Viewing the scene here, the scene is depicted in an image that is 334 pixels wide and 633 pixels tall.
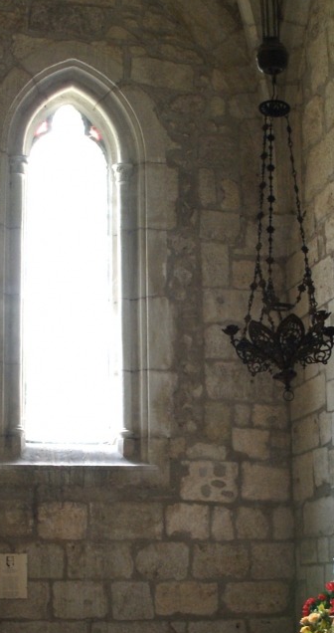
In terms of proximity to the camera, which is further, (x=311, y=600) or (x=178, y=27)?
(x=178, y=27)

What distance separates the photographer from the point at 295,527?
26.0 feet

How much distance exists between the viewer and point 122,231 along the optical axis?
8222 mm

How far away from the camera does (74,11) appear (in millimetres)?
8435

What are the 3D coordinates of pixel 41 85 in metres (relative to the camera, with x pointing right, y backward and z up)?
(-0.91, -8.29, 1.66)

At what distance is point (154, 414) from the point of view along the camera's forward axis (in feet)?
25.5

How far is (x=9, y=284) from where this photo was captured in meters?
7.84

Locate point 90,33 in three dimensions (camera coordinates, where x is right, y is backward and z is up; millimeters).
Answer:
(-555, -8431, 2065)

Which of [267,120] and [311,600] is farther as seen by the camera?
[267,120]

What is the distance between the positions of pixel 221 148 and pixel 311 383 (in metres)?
1.93

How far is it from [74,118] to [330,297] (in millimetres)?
2428

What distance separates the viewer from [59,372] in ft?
26.4

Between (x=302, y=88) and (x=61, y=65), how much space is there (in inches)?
69.2

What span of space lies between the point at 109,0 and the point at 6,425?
3.29 metres

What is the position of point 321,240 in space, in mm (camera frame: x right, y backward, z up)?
(1067, -7823, 522)

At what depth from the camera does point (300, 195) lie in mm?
8245

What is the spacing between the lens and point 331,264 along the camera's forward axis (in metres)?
7.60

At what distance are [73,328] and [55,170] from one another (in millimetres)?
1202

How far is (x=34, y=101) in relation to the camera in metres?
8.25

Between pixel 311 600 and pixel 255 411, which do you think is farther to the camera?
pixel 255 411

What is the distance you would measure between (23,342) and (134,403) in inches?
34.7
